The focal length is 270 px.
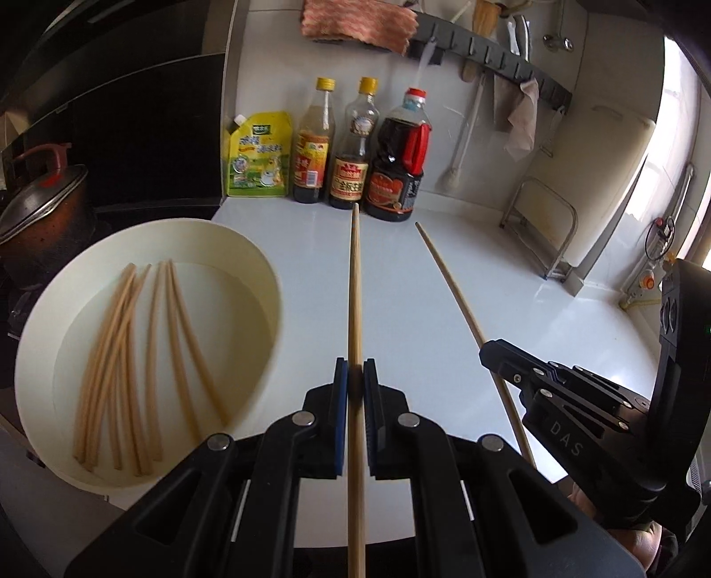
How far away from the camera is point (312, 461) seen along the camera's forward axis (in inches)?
2.48

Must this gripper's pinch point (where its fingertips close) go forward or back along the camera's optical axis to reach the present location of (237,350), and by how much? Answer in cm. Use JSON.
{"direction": "forward", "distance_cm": 9.4}

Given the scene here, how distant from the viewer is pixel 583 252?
0.392 m

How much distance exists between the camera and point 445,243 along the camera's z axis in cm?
48.5

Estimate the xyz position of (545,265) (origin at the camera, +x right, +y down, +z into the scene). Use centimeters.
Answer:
(41.3, -7.1, 48.1)

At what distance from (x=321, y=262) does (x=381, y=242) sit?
0.394 ft

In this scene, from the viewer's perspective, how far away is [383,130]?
408 mm

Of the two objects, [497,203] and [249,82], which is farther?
[497,203]

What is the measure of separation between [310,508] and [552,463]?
0.260m

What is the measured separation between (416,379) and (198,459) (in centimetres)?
24.0

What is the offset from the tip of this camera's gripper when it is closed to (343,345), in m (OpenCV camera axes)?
(-0.012, 0.014, 0.152)

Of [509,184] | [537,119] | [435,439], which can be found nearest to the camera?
[435,439]

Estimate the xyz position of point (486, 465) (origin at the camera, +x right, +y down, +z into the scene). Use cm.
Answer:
(3.4, 4.3, 5.5)

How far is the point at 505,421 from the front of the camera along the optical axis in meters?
0.240

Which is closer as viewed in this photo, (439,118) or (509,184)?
(439,118)

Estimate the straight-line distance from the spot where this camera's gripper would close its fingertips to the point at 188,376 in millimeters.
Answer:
157

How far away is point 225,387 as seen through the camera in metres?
0.196

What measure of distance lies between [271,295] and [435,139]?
48.5 centimetres

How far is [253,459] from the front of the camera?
0.210 ft

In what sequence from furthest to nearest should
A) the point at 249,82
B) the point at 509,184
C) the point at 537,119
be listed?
the point at 509,184 > the point at 537,119 > the point at 249,82

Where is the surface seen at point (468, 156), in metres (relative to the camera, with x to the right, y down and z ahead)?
(0.253, -0.316, 0.510)

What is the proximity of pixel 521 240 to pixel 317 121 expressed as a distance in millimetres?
510

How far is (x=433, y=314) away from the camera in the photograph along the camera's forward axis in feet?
1.116

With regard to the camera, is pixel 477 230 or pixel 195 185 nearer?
pixel 195 185

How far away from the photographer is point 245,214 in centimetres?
43.8

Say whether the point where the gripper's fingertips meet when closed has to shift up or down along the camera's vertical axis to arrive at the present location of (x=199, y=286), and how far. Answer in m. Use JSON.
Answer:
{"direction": "up", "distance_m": 0.048}

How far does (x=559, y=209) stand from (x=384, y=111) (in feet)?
1.346
